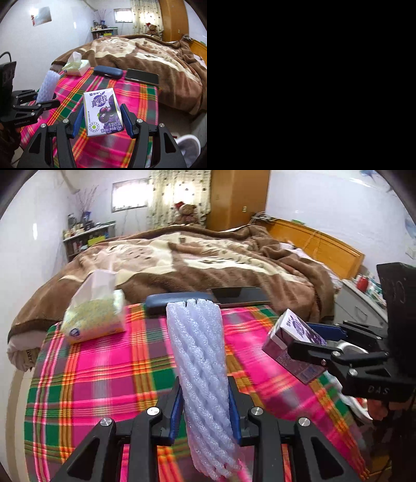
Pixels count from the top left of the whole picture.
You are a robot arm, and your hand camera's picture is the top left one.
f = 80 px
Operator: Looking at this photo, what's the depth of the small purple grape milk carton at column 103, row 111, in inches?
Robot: 4.3 in
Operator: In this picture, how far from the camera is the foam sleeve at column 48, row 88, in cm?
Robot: 16.3 cm
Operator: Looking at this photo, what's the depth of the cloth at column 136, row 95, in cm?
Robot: 26.5 cm
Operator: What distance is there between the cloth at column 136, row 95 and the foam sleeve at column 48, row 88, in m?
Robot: 0.273 m
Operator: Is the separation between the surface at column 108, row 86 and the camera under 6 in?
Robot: no
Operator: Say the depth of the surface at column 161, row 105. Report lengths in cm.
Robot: 46.2 cm
